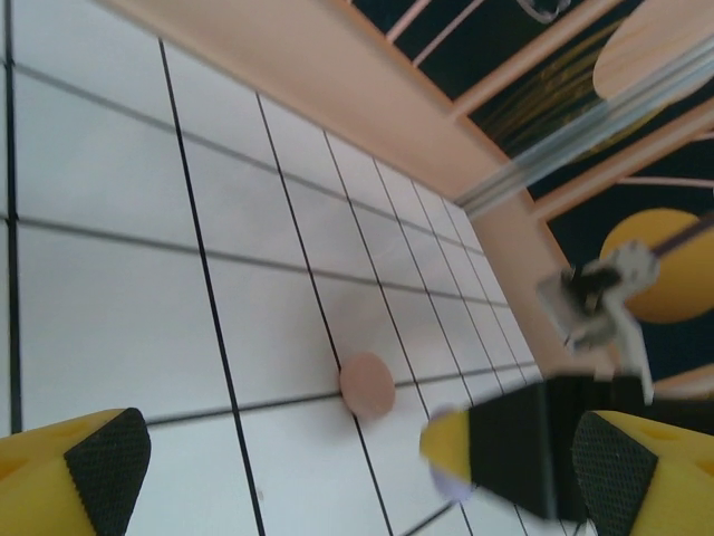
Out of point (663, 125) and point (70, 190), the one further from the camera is point (663, 125).
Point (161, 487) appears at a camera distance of 19.3 cm.
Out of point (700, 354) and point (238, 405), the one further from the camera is point (700, 354).
